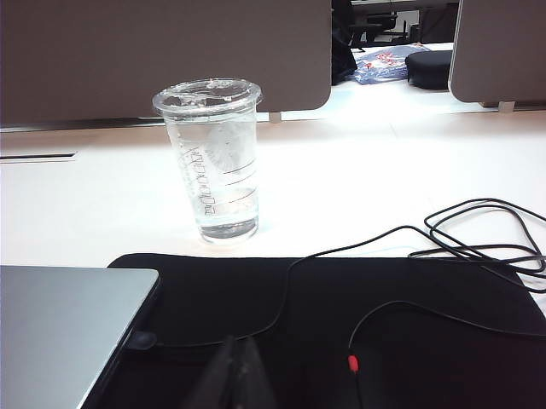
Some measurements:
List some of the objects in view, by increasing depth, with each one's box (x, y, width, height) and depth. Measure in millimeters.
- black desk mat: [100, 254, 446, 155], 252 mm
- silver laptop: [0, 266, 158, 143], 268 mm
- clear plastic cup: [153, 78, 108, 165], 317 mm
- black cable: [157, 198, 389, 151], 348 mm
- clear plastic bag: [349, 43, 80, 41], 932 mm

